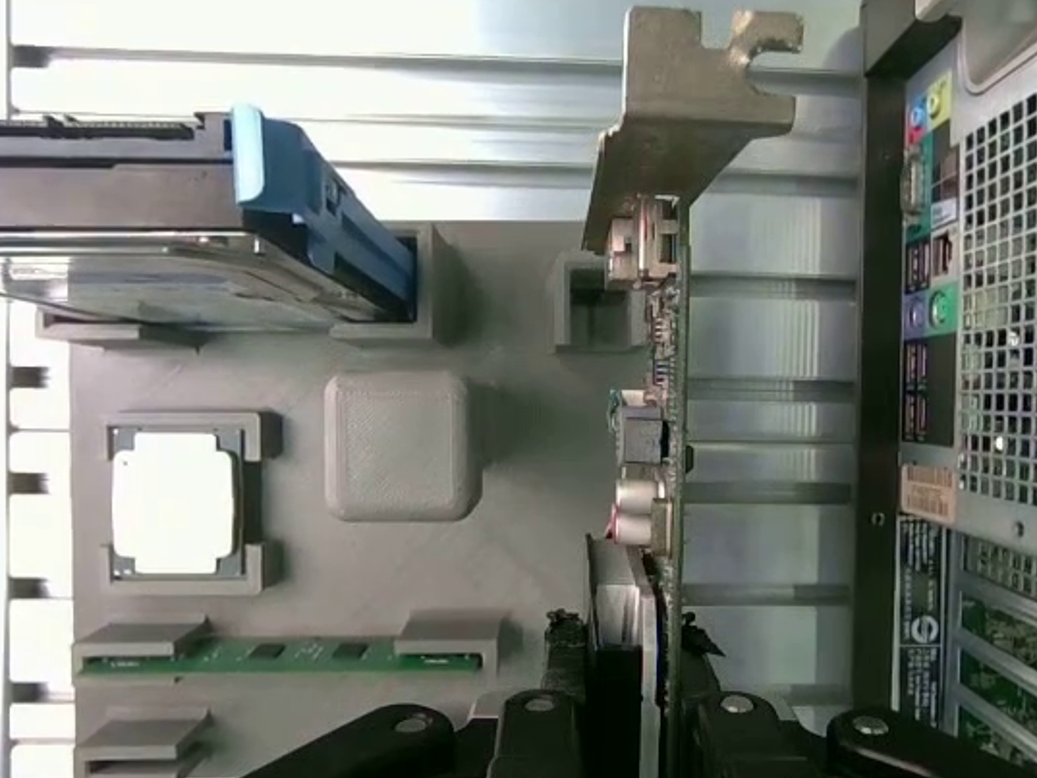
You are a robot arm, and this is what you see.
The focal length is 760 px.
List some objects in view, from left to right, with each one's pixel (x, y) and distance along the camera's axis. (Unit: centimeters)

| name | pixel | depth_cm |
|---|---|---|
| green RAM stick | [213, 655] | 26.5 |
| gray foam tray | [520, 555] | 28.6 |

